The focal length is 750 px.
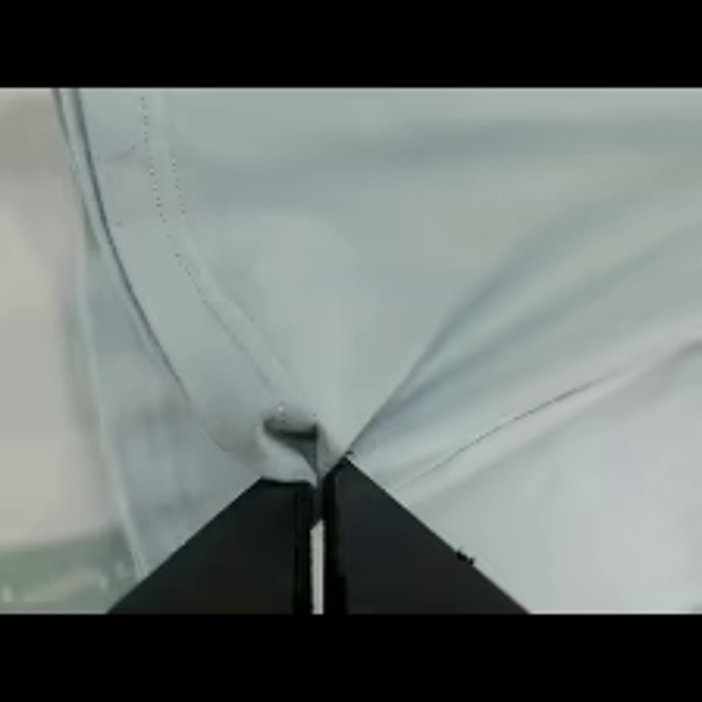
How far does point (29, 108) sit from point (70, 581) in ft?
0.47

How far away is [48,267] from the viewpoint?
0.702ft

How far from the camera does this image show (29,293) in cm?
21.3

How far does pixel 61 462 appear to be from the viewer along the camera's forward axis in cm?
23.0

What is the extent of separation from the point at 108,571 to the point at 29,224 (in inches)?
4.47

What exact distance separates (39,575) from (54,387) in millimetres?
62

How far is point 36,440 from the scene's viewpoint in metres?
0.23

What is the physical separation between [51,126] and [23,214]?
0.99 inches

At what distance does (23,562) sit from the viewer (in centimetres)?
23.3

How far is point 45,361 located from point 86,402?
17mm

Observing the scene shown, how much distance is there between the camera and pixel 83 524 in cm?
23.8

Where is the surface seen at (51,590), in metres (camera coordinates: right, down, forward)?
(-0.088, 0.073, 0.239)

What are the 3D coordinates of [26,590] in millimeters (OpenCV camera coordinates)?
(-94, 71, 236)

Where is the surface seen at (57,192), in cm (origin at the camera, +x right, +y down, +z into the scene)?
(-7.5, -4.8, 21.0)

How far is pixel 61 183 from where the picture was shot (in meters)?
0.21

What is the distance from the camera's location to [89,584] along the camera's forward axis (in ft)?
0.80

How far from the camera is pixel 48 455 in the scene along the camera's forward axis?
0.23 m
